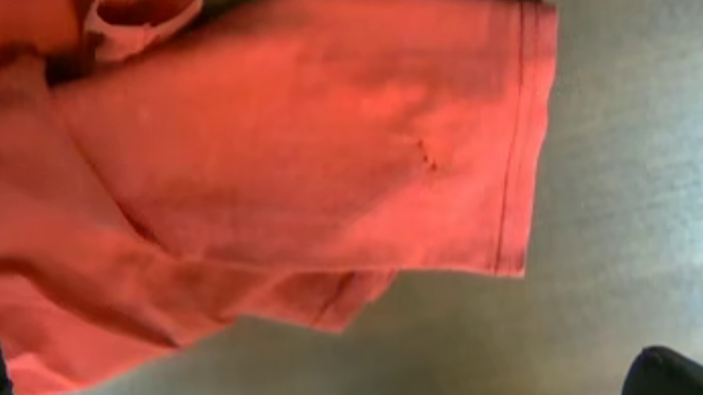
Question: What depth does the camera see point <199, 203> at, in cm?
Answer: about 34.0 cm

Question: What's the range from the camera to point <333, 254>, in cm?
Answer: about 34.7 cm

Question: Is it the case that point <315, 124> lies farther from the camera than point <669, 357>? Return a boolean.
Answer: true

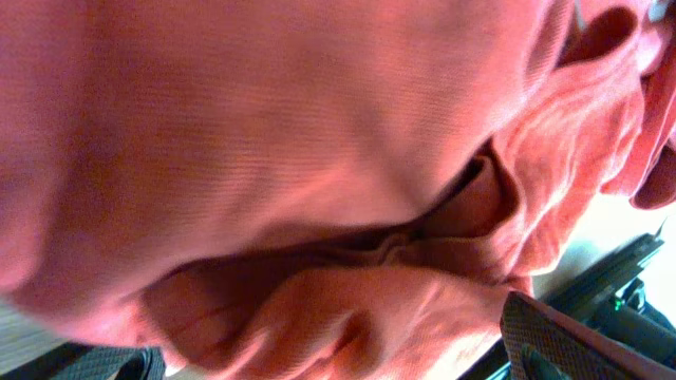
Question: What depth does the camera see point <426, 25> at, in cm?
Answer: about 8.4 cm

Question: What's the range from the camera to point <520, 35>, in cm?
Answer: about 9.5 cm

